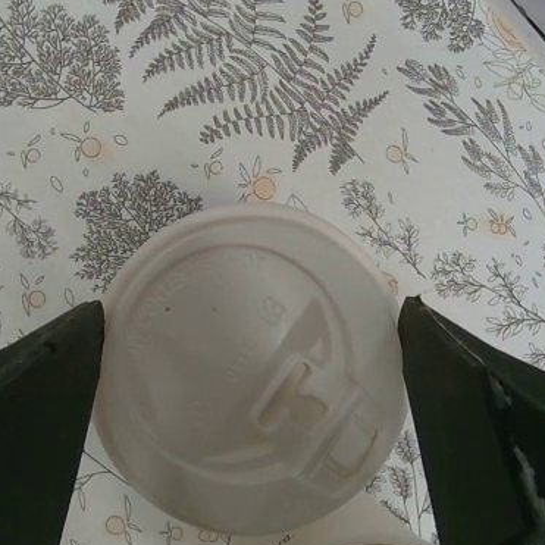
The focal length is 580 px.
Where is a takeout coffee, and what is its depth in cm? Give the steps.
Location: (250, 369)
Endpoints: (235, 206), (259, 533)
Span in the image = √((259 − 235)² + (533 − 206)²) = 328 px
Actual span ≈ 8.4 cm
Depth = focal length × actual span / span in the image = 580 × 8.4 / 328 = 14.9 cm
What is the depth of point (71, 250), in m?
0.260
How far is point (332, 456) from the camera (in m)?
0.149
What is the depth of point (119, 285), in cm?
14.9
